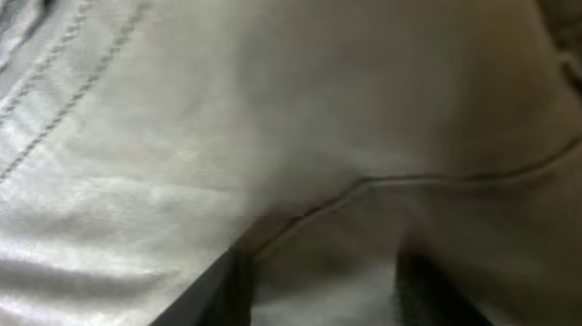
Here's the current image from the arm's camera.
Operator: In the image from the wrist camera, what shift lines the gripper up on the grey cloth at pixel [281, 71], in m?
Robot: 0.008 m left and 0.038 m up, then it's aligned.
Operator: What's the approach-axis offset to the grey cloth at pixel [281, 71] from the fingertips, in m?
Robot: That'd be 0.015 m.
